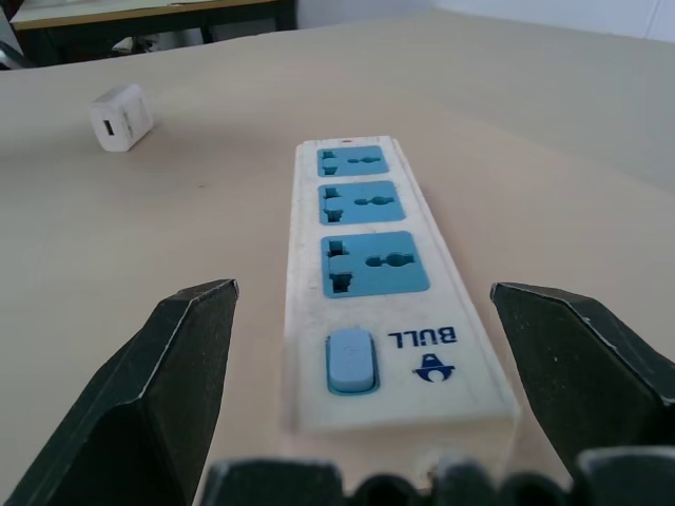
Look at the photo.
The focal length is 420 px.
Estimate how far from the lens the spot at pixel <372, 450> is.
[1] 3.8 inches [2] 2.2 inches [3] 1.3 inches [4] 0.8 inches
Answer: 1
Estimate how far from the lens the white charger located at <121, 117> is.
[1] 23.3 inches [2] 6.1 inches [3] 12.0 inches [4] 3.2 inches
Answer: 3
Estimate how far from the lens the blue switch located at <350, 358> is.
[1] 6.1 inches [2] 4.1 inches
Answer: 2
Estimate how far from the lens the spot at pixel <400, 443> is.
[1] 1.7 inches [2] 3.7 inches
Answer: 2
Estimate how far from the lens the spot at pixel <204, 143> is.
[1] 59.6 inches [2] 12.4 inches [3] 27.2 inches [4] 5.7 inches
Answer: 2
